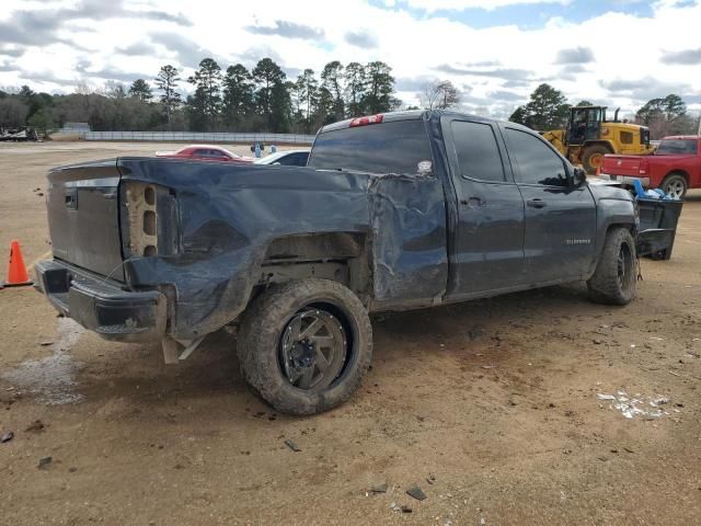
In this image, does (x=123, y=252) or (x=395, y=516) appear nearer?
(x=395, y=516)

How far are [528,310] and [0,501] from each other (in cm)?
476

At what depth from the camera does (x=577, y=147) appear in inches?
908

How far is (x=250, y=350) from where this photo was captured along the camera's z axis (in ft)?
10.6

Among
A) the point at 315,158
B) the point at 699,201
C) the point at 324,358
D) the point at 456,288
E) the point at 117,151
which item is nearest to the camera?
the point at 324,358

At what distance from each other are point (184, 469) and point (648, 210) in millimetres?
7750

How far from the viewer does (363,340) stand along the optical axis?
355 cm

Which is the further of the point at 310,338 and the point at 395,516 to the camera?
the point at 310,338

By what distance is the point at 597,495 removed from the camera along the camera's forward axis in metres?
2.69

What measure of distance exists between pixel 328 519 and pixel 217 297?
1.24 m

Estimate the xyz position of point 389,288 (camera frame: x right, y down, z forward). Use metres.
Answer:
(0.26, 0.17, 3.77)

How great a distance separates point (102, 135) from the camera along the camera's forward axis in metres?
70.8

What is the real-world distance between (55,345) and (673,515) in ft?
14.2

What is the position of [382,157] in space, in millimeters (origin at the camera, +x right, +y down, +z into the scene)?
(251, -822, 4445)

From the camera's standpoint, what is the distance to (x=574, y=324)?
5.36 meters

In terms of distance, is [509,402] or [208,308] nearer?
[208,308]

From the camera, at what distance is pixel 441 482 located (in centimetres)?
276

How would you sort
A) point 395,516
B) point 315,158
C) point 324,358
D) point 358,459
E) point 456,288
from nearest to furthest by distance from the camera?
point 395,516 → point 358,459 → point 324,358 → point 456,288 → point 315,158

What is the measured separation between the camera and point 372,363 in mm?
4305

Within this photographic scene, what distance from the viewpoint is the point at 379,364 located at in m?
4.29

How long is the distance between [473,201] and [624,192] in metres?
2.76

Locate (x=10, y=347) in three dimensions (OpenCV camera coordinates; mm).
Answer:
(-2665, 665, 4480)

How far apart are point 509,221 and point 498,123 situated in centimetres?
88
